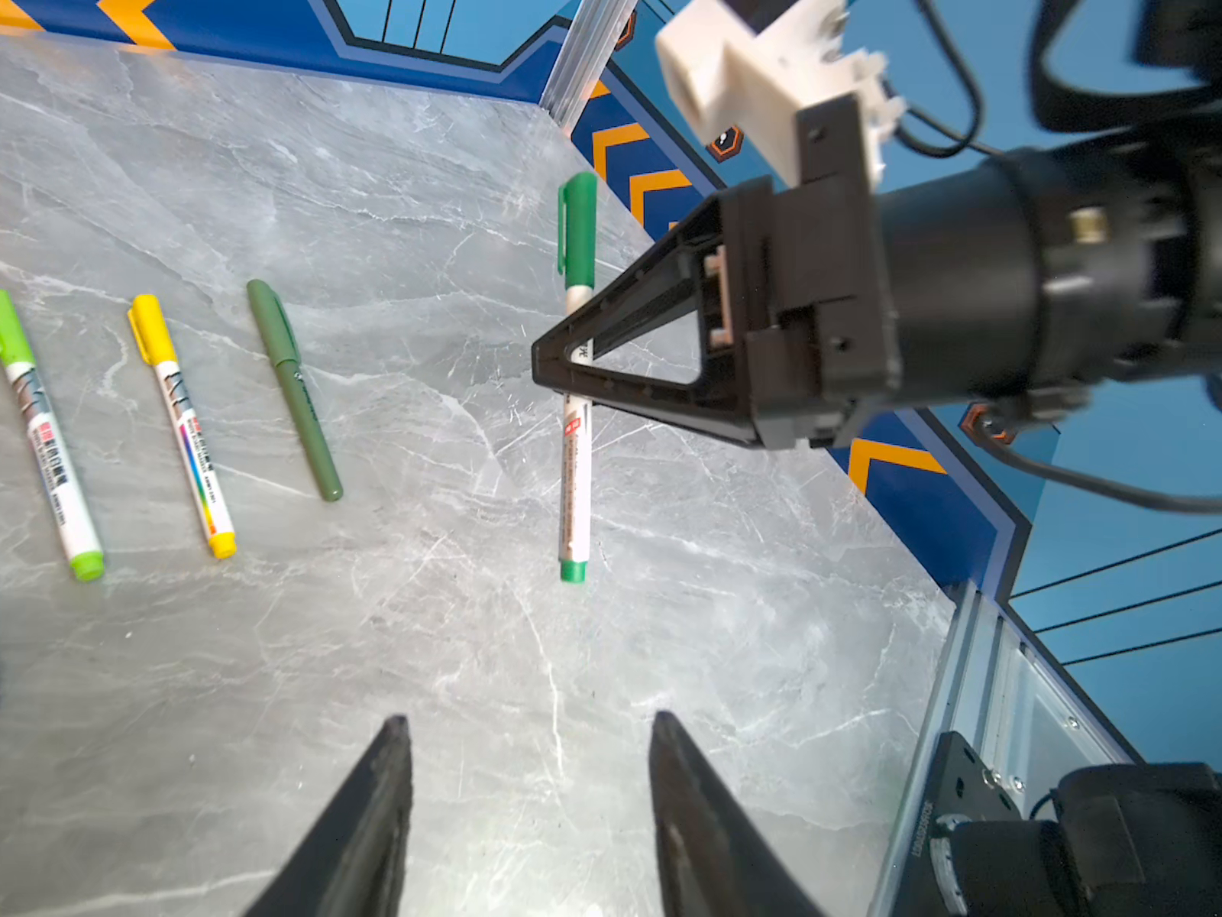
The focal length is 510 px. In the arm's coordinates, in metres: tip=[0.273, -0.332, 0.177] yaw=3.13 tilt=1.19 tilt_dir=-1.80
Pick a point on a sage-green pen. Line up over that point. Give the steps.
Sage-green pen: at (279, 338)
Where the gripper would land: (351, 816)
Error right in the picture ≈ -0.087 m
Error up in the picture ≈ 0.207 m
Picture right, in the arm's axes = (cos(yaw), sin(yaw)) = (cos(3.13), sin(3.13)) = (-1.000, 0.012)
Picture up, in the arm's axes = (-sin(yaw), cos(yaw)) = (-0.012, -1.000)
Move = error right × picture right + error up × picture up = -0.087 × (-1.000, 0.012) + 0.207 × (-0.012, -1.000) = (0.085, -0.208) m
New position = tip + move = (0.273, -0.332) + (0.085, -0.208) = (0.358, -0.540) m
Length of the move = √(0.085² + (-0.208)²) = 0.225 m
Lined up before the move (within 0.02 m)? 0.225 ≥ 0.02, so no
